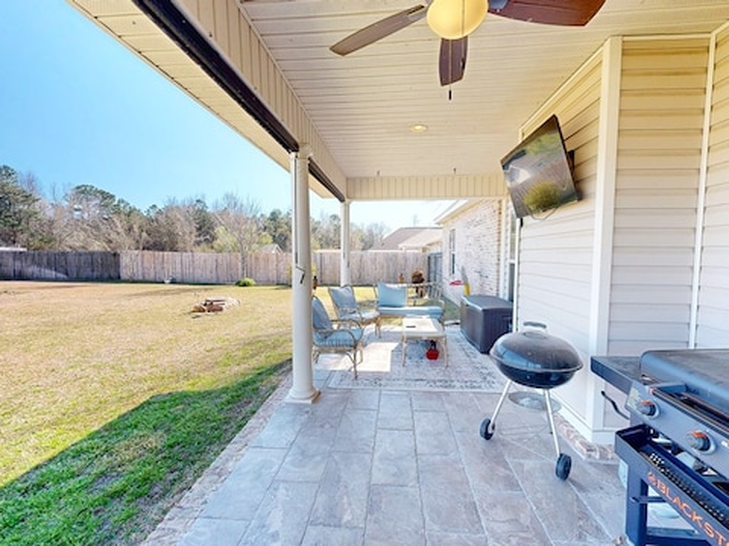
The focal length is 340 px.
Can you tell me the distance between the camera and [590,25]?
203cm

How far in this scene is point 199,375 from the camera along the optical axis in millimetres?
4023

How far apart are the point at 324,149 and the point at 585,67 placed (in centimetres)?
282

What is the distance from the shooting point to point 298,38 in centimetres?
216

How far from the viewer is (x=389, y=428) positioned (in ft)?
8.91

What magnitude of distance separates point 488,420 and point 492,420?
3cm

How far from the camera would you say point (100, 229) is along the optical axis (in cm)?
2047

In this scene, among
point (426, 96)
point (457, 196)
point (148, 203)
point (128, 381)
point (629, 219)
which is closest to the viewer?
point (629, 219)

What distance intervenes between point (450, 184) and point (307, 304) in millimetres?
4066

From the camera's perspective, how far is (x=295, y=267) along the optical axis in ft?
10.5

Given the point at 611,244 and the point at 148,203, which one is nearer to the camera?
the point at 611,244

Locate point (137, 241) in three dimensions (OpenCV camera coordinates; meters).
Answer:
(-13.49, -1.84, 20.27)

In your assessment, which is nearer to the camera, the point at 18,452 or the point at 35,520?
the point at 35,520

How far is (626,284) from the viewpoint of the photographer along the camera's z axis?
2302 mm

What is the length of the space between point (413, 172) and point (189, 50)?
4538mm

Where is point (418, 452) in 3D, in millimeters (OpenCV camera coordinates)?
(386, 1284, 2391)

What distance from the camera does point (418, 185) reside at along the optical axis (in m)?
6.19

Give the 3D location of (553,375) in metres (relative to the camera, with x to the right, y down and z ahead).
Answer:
(1.19, 0.64, 2.09)

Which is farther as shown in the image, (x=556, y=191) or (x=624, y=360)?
(x=556, y=191)

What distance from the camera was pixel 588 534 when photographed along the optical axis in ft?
5.48

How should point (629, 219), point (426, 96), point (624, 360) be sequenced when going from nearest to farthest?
point (624, 360), point (629, 219), point (426, 96)

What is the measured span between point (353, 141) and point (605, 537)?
4114 millimetres

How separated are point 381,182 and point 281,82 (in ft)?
12.3
